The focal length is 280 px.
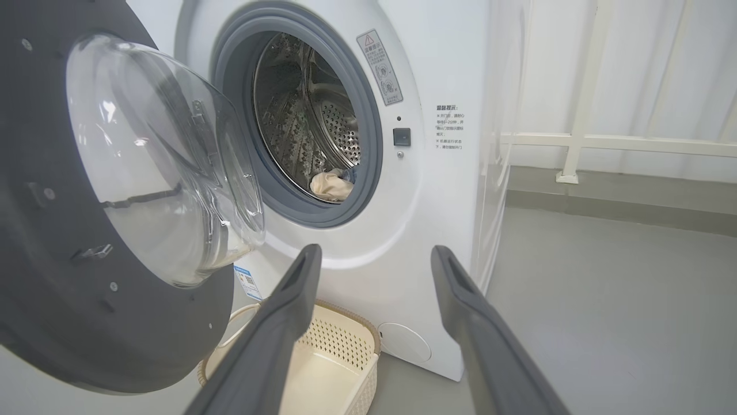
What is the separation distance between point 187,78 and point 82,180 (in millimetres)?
171

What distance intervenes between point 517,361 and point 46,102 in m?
0.300

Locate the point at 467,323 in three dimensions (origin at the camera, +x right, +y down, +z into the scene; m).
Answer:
(0.028, 0.025, 0.076)

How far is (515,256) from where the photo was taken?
2.794ft

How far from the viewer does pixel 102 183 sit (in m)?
0.208

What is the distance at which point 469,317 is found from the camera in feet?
0.249

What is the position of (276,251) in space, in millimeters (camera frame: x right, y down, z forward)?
(-188, 46, 606)

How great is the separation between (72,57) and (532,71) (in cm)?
128.7

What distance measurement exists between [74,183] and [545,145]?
132.4 centimetres

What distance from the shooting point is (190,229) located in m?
0.285

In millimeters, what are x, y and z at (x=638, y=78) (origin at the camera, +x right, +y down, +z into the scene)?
(916, -500, 889)

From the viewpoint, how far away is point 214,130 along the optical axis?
0.338m

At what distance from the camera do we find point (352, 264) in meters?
0.507

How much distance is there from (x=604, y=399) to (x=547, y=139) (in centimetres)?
92.9

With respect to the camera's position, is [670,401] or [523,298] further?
[523,298]

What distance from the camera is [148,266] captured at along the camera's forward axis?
24.2 centimetres

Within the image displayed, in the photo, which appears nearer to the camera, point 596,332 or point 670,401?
point 670,401

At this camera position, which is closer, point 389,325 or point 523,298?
point 389,325

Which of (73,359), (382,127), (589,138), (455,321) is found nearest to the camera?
(455,321)

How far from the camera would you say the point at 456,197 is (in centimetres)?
33.9

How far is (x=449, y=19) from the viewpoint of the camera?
255 millimetres

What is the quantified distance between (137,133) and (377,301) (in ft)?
1.348

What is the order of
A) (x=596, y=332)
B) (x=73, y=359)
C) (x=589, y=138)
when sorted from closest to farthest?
(x=73, y=359)
(x=596, y=332)
(x=589, y=138)
